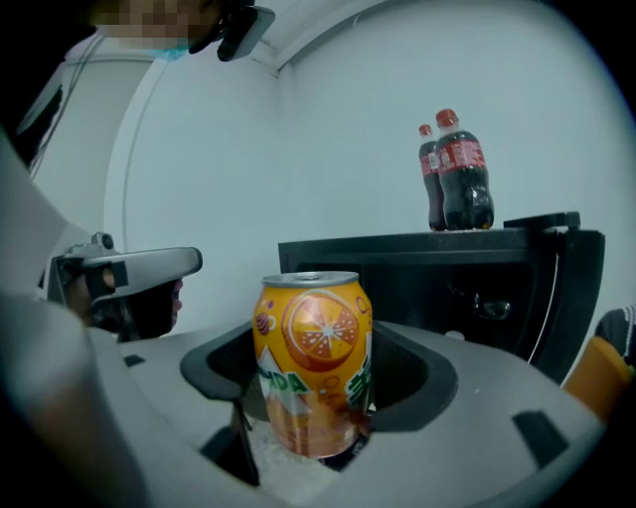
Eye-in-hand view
**Question:** What depth does the camera see the can at x=311, y=362 at?
**Answer:** 5.1 centimeters

**Question:** From where this photo was taken, how far away is point x=214, y=276?
**Answer:** 67.4 centimeters

**Question:** In terms of distance to the camera, which is greater: point x=396, y=261 or point x=316, y=243?
**Answer:** point x=316, y=243

**Question:** Is it point x=189, y=253 or point x=312, y=173 that's farther from the camera?
**Answer:** point x=312, y=173

**Question:** What is the distance between the camera and point x=190, y=158?
**Answer:** 56.6 centimeters

**Question:** How far away does point x=384, y=223 sit from the point where this was shot?
**Answer:** 66.5 centimeters

